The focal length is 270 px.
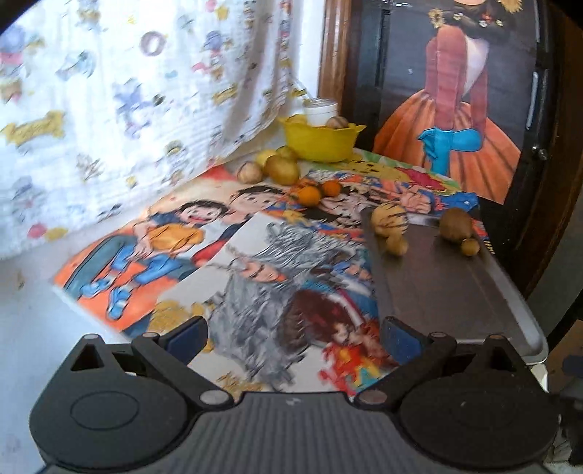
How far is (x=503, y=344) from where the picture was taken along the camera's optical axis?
0.070 metres

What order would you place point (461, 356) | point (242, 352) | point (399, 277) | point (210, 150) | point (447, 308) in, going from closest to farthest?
1. point (461, 356)
2. point (242, 352)
3. point (447, 308)
4. point (399, 277)
5. point (210, 150)

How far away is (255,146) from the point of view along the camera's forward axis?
1.912ft

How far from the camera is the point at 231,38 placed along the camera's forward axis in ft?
1.043

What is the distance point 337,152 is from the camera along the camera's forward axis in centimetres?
59.3

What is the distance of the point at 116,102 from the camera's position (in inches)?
8.21

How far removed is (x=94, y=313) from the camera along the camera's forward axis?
19.5 centimetres

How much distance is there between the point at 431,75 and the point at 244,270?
3.023ft

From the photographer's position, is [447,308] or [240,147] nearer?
[447,308]

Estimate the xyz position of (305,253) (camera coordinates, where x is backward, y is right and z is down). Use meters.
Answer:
(-0.308, 0.013, 0.001)

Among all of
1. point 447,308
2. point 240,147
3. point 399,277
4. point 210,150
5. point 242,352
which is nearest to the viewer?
point 242,352

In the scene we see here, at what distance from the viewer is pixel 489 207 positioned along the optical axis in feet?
2.839

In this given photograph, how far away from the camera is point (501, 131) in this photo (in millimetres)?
698

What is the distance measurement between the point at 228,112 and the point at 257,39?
20.2 cm

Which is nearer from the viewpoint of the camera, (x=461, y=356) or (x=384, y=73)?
(x=461, y=356)

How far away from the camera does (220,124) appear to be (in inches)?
15.33

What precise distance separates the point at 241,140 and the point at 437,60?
76.1 cm

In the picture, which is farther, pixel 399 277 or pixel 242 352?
pixel 399 277

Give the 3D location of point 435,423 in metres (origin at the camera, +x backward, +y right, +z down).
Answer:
(-0.043, 0.030, 0.036)

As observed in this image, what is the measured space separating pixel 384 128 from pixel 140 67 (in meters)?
0.854

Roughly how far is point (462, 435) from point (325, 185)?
44.6 cm

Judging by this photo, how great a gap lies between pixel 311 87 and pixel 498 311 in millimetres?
721

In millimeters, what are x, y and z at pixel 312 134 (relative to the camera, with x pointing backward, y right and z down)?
(-556, 40, -259)
